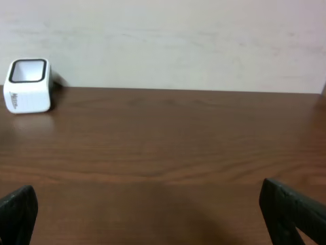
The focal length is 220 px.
Which side of the fingers is the scanner seen at (29, 86) on, and how far over? Measure in centimeters. Positive means right. Answer: -24.1
How far does the hand need to go straight ahead to be even with the scanner seen at (29, 86)? Measure in centimeters. Answer: 36.7
